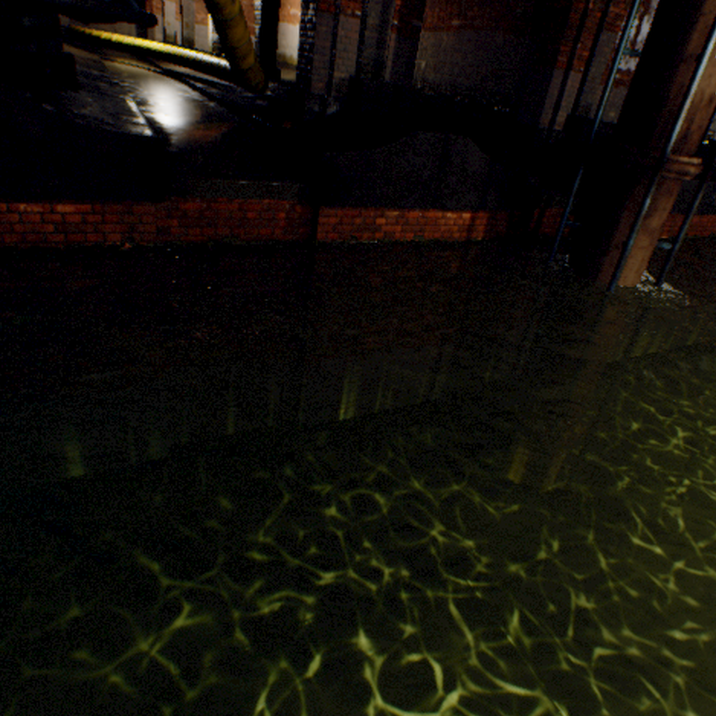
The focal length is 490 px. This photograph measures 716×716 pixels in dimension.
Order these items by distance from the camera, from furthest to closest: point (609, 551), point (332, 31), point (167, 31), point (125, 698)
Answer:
point (167, 31) → point (609, 551) → point (332, 31) → point (125, 698)

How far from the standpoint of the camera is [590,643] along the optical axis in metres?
6.54

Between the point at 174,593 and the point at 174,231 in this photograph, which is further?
the point at 174,593

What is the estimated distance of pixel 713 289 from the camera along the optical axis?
11.7 meters

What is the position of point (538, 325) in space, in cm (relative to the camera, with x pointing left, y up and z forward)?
(-362, 66, 951)

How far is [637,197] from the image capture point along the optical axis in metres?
5.80

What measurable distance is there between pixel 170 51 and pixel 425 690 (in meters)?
15.3

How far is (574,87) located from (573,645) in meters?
9.74

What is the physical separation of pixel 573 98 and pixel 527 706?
10251mm

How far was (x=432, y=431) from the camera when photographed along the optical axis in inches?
342

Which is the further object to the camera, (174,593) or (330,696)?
(174,593)

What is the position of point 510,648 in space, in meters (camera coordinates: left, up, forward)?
(-1.93, -3.60, 6.23)

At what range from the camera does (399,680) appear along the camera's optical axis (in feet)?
19.5

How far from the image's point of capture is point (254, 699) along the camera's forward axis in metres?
5.53

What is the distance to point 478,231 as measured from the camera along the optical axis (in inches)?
288

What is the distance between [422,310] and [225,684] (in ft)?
17.5

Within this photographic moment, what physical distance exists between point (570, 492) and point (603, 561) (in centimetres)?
120

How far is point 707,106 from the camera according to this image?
5.24 metres

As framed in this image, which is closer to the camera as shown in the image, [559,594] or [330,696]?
[330,696]

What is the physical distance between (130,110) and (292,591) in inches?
248

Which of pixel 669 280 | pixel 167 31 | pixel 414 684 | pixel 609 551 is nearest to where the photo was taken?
pixel 414 684

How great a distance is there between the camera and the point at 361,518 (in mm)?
7371

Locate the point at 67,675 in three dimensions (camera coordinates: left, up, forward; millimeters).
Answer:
(2924, -3206, 5401)
